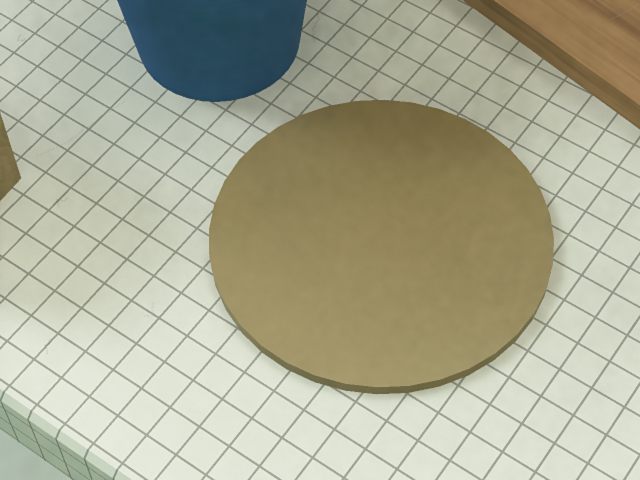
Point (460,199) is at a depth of 40.2 cm.
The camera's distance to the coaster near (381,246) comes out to 39.3 cm.
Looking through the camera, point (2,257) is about 39.8 cm away.
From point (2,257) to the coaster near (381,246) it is 10.8 cm.
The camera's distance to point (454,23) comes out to 44.5 cm.
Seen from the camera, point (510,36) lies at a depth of 44.2 cm.
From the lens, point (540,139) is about 41.9 cm away.
